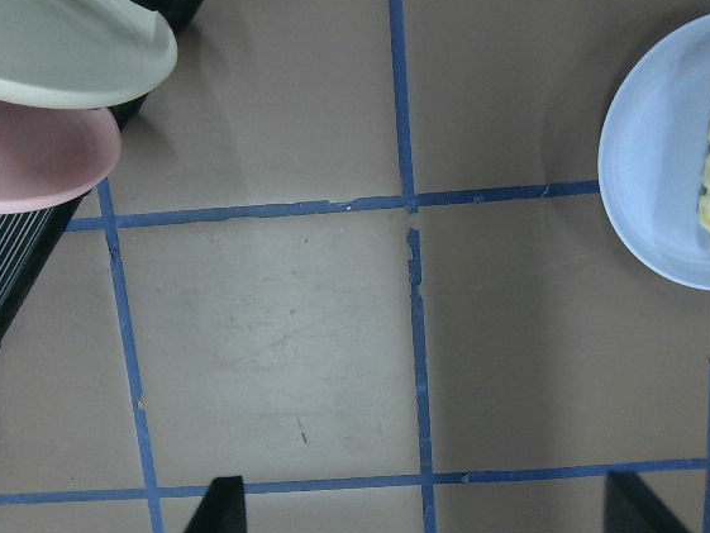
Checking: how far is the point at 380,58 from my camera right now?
approx. 17.5 inches

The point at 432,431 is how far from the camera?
approx. 19.5 inches

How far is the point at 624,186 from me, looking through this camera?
approx. 17.4 inches

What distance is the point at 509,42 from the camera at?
approx. 17.2 inches

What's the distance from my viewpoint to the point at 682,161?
approx. 17.3 inches

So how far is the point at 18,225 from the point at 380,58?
approx. 12.1 inches

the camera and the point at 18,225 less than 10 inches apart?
no

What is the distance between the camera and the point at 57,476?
approx. 20.7 inches

